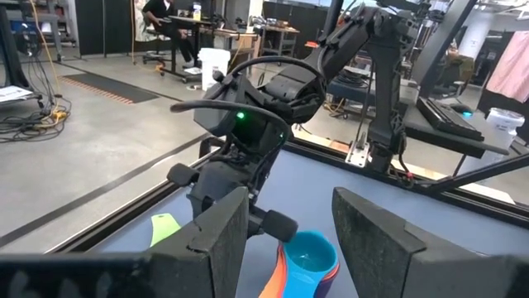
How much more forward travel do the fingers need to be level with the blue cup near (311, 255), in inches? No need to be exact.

9 in

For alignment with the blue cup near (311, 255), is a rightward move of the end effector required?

Yep

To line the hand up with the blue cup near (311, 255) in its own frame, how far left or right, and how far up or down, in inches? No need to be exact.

2 in right / 9 in down

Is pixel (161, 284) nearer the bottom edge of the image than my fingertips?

Yep

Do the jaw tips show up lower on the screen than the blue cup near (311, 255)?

Nope

